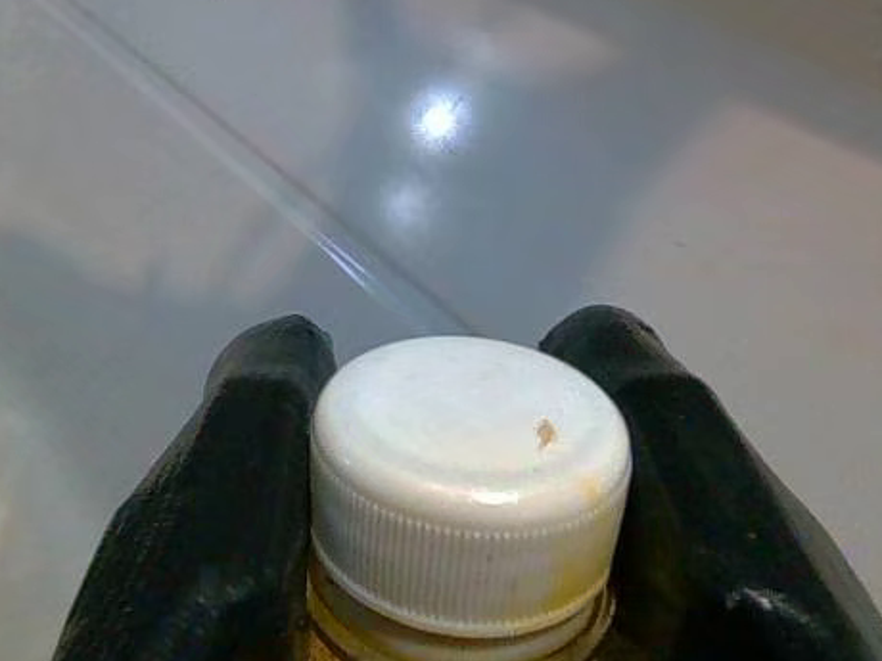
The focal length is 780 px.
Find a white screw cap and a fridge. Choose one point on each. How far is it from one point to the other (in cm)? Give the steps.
White screw cap: pixel (470, 460), depth ≈ 6.3 cm
Fridge: pixel (10, 217), depth ≈ 38.2 cm
Offset in the image plane ≈ 19.5 cm
Depth offset = 38.2 - 6.3 = 31.9 cm
Straight-line distance = sqrt(offset in the image plane^2 + depth offset^2) = sqrt(19.5^2 + 31.9^2) = 37.4 cm
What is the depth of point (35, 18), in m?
0.35
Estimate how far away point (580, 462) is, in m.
0.06
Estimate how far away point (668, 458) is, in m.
0.06
